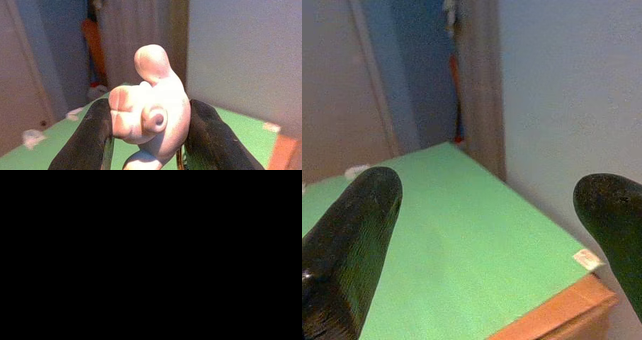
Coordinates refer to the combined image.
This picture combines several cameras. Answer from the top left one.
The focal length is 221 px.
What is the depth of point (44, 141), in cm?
51.6
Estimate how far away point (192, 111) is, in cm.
8.9
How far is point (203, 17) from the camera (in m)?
0.503
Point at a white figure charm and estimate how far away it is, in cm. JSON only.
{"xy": [149, 114], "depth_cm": 8.1}
